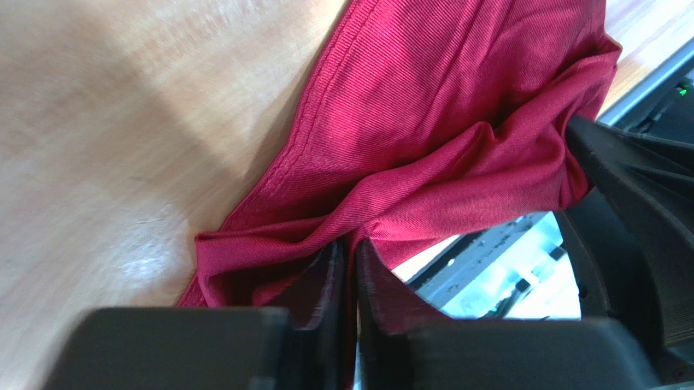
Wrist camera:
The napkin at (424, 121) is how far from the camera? about 129 mm
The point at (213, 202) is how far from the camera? about 100 mm
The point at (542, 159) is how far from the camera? about 168 mm
